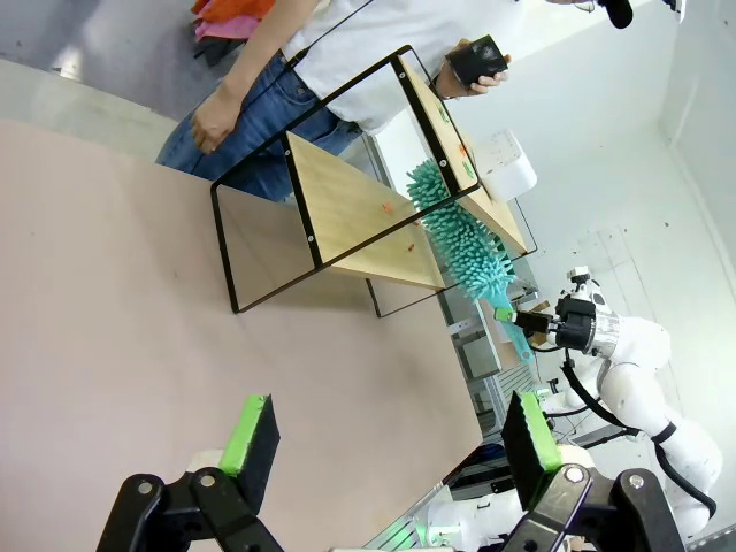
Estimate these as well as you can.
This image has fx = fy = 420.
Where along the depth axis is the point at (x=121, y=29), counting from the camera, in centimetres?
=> 133.2 centimetres
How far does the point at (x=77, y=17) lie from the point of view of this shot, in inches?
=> 44.2 inches
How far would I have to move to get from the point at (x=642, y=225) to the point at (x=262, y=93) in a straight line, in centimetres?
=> 366.9 centimetres
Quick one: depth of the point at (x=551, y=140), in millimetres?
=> 3102 millimetres
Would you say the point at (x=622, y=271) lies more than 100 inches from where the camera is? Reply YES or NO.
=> YES
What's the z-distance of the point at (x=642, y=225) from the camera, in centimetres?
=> 319.6 centimetres
